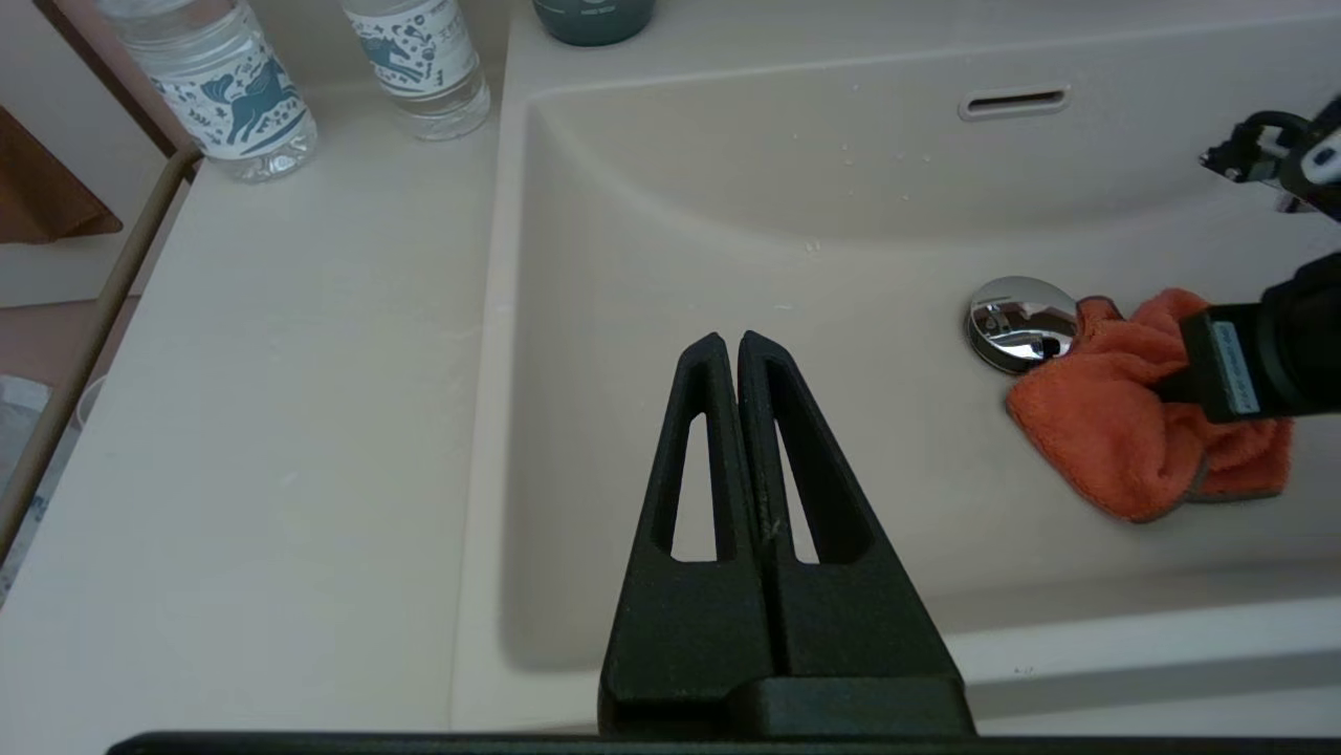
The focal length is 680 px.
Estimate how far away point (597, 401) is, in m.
0.345
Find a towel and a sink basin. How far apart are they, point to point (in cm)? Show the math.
Towel: pixel (1138, 452), depth ≈ 34.7 cm
Sink basin: pixel (779, 200), depth ≈ 44.1 cm
Difference across the image ≈ 23.1 cm
Depth difference = 44.1 − 34.7 = 9.4 cm
Total distance = √(difference across the image² + depth difference²) = √(23.1² + 9.4²) = 24.9 cm
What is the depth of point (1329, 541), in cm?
33.7
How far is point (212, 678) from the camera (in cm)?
28.2
